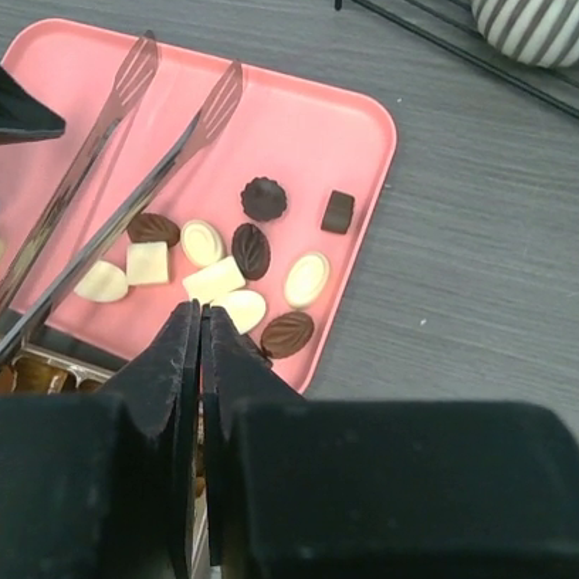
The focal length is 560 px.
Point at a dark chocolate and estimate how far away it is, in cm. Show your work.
Location: (263, 197)
Edges: (241, 199), (285, 199)
Size in pixels = 285 − 241 = 44 px
Physical size ≈ 2.8 cm
Depth = focal length × physical size ÷ size in pixels = 560 × 2.8 ÷ 44 = 35.6 cm
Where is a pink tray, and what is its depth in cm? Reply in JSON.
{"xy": [320, 138], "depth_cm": 37.8}
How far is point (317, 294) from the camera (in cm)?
34.1
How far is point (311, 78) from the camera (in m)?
0.397
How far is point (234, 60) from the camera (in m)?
0.391
